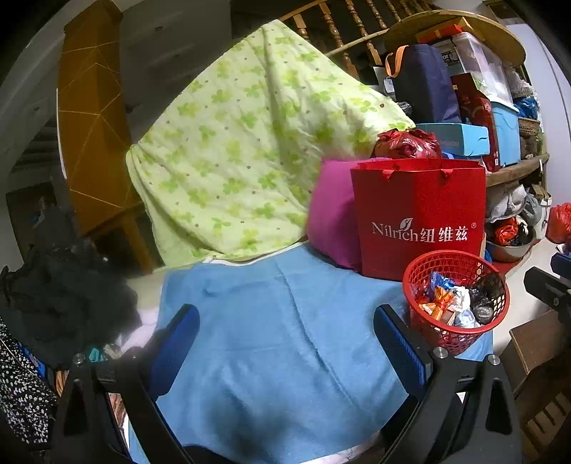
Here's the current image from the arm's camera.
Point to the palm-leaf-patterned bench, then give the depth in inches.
not found
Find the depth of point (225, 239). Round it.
43 inches
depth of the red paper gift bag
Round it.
16 inches
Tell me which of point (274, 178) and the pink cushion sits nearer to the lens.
the pink cushion
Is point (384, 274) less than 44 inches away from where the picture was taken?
yes
